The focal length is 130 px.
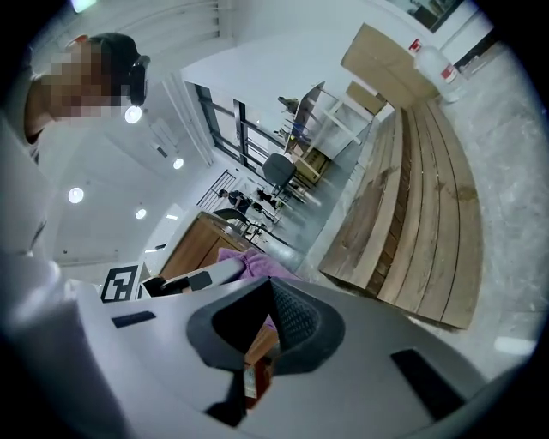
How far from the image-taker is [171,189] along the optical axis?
4881 millimetres

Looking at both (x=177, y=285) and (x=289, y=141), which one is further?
(x=289, y=141)

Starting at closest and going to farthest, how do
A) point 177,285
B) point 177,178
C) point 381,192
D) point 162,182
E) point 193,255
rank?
point 177,285 < point 193,255 < point 381,192 < point 162,182 < point 177,178

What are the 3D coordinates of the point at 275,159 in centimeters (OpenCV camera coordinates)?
(5.6, -78.2, 174.4)

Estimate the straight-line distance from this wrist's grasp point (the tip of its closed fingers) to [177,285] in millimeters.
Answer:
106

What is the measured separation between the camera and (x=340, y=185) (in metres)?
0.925

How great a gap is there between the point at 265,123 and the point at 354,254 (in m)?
3.472

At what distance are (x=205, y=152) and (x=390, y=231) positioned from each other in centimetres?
674.7

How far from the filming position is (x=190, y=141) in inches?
181.38

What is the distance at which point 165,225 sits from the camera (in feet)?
15.952

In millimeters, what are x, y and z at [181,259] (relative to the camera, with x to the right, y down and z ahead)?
(-222, 109, 271)

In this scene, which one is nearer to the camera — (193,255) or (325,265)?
(193,255)

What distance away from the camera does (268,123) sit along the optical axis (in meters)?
2.822

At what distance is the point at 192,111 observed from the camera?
3.327 m

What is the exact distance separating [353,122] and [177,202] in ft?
21.418

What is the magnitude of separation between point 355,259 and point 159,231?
6.864m

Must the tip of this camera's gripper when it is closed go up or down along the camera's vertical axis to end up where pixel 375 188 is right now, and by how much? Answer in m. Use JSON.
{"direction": "up", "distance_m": 0.211}

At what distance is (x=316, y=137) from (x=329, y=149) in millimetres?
384

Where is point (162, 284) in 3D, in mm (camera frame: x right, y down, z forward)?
(-123, 78, 109)

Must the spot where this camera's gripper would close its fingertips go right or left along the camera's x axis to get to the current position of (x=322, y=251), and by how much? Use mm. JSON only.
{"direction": "right", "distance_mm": 308}

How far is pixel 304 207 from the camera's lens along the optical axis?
5.681 ft

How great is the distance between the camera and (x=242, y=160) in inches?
202.47

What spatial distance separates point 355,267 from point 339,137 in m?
1.946

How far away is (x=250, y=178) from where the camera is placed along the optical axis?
17.947 ft

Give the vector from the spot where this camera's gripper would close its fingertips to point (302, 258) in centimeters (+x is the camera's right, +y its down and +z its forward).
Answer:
(18.7, 20.2, 62.3)

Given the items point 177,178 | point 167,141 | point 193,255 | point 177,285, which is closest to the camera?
point 177,285

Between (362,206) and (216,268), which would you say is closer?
(216,268)
